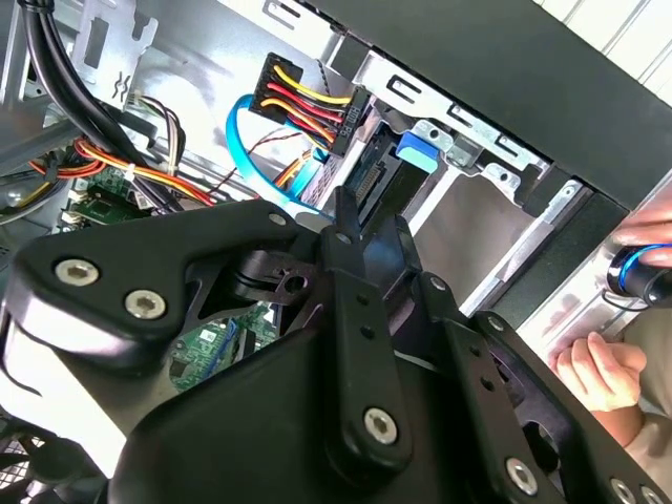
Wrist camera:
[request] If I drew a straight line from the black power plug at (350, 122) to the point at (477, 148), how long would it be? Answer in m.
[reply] 0.053 m.
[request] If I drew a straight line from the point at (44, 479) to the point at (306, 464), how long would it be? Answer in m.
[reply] 0.353 m.
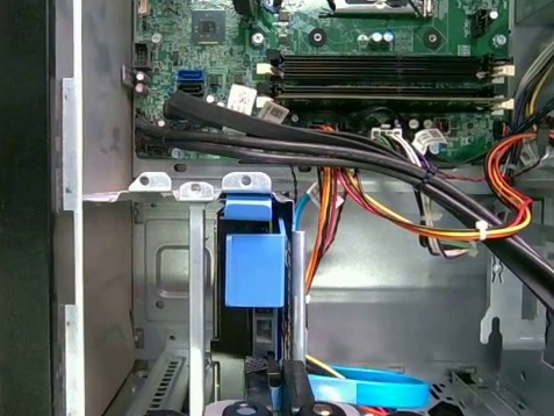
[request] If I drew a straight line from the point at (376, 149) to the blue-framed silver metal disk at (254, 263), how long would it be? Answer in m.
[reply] 0.114 m.
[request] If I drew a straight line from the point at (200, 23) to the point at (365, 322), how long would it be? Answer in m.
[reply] 0.231 m.
